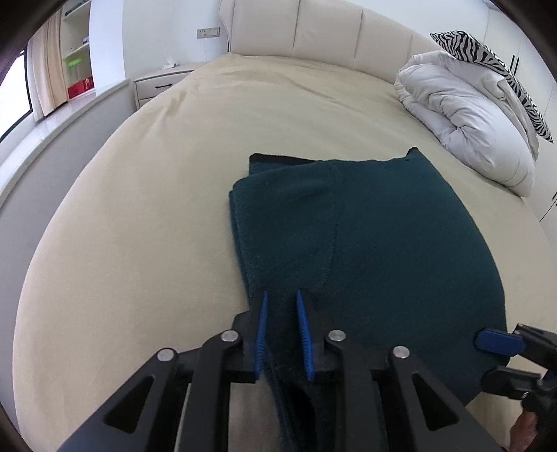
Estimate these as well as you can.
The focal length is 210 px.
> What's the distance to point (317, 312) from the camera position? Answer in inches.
3.8
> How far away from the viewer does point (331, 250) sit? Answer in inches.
5.8
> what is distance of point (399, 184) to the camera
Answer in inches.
8.3
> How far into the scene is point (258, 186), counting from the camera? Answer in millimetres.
170
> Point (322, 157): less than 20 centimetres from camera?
No.
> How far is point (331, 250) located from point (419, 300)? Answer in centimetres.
8.2
